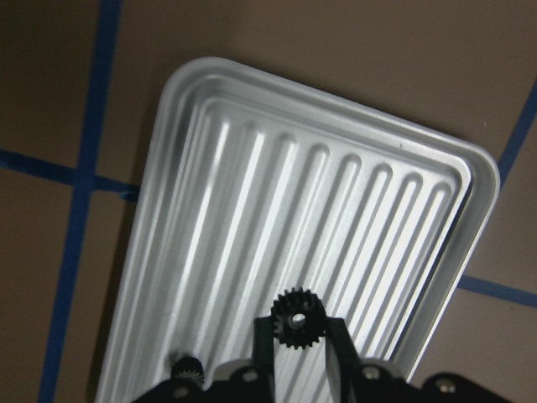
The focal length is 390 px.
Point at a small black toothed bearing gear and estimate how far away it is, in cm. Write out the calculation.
Position in the image: (297, 312)
Opposite edges: (294, 289), (303, 348)
Apparent span = sqrt((303 - 294)^2 + (348 - 289)^2) = 60 px
Physical span: about 2.5 cm
Depth = focal length * physical span / apparent span = 390 * 2.5 / 60 = 16.2 cm
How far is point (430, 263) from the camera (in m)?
0.258
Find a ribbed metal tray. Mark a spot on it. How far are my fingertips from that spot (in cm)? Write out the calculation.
Where the fingertips would meet: pixel (298, 342), depth: about 16.0 cm
Ribbed metal tray: pixel (282, 185), depth: about 23.2 cm
Forward = object depth - fingertip depth = 23.2 - 16.0 = 7.2 cm
Right of the fingertips: about -0.5 cm
Down from the fingertips: about -6.7 cm
Distance = sqrt(forward^2 + right^2 + down^2) = sqrt(7.2^2 + (-0.5)^2 + (-6.7)^2) = 9.8 cm
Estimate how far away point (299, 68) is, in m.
0.214
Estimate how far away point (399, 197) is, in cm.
24.2
